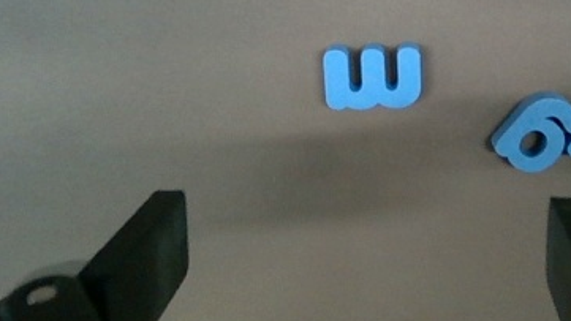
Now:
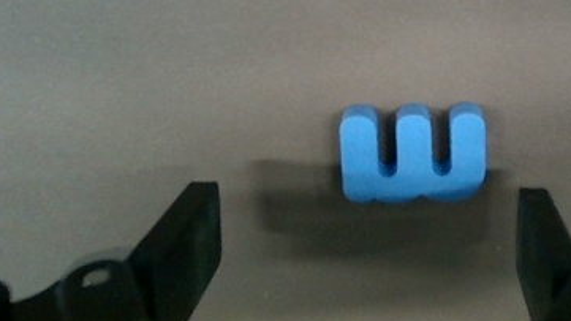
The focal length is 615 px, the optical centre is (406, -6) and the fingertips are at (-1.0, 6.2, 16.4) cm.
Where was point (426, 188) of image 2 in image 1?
[381, 99]
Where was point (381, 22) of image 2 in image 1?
out of view
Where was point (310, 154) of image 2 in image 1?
[302, 77]
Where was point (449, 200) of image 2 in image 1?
[398, 106]
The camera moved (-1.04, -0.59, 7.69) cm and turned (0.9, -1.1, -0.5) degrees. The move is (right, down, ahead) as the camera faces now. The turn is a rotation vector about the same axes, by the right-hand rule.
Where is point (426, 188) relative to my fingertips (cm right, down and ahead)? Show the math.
In image 1: (381, 99)
Lens distortion: small
With the camera's turn undone = (381, 99) rotated by (-0.9, 1.1, 0.5) degrees = (392, 109)
Shift in y = 109 - 188 = -79 px
Pixels from centre = 109 - (-6) = 115 px
Depth = (focal length · move down - pixels from centre · move ahead) / shift = (615 · (-0.59) - 115 · 7.69) / (-79) = (-362.85 - 884.35) / (-79) = -1247.2 / (-79) = 15.8 cm
Right of the camera = (x - centre x) · depth / focal length = (426 - 406) · 15.8 / 615 = 0.5 cm
Down from the camera = (y - centre y) · depth / focal length = (188 - (-6)) · 15.8 / 615 = 5.0 cm
From the fingertips = (right, down, depth) - fingertips = (0.5, 5.0, 15.8) - (-1.0, 6.2, 16.4) = (1.5, -1.2, -0.6) cm
Would the fingertips close on that exact spot? maybe
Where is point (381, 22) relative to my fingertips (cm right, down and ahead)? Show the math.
In image 1: out of view, so can't triangulate
Estimated depth ≈ 15.5 cm
Right of the camera = (x - centre x) · depth / focal length = (381 - 406) · 15.5 / 615 = -0.6 cm
Down from the camera = (y - centre y) · depth / focal length = (22 - (-6)) · 15.5 / 615 = 0.7 cm
From the fingertips = (right, down, depth) - fingertips = (-0.6, 0.7, 15.5) - (-1.0, 6.2, 16.4) = (0.4, -5.5, -0.9) cm
Would the fingertips close on that exact spot? no
